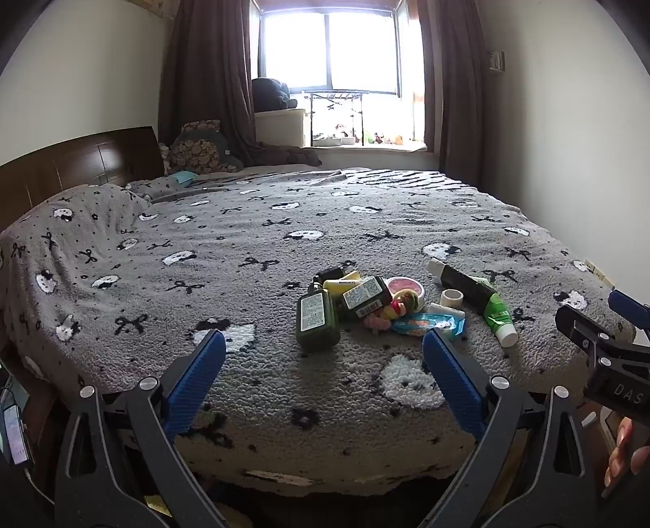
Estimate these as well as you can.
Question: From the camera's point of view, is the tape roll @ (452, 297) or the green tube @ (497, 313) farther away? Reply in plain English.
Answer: The tape roll.

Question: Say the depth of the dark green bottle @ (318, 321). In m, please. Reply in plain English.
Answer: That's 0.286 metres.

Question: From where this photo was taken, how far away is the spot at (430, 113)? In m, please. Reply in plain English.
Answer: Looks like 1.583 metres.

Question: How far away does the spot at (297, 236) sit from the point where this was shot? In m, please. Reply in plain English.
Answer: 0.593 metres or so.

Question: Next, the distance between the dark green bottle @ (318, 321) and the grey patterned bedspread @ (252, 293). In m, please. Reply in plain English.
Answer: approx 0.159 metres

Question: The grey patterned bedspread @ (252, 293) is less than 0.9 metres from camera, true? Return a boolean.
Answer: True

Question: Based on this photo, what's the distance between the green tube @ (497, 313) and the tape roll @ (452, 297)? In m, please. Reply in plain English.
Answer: It comes to 0.076 metres.

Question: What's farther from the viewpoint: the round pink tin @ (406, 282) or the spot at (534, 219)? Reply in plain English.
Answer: Probably the spot at (534, 219).

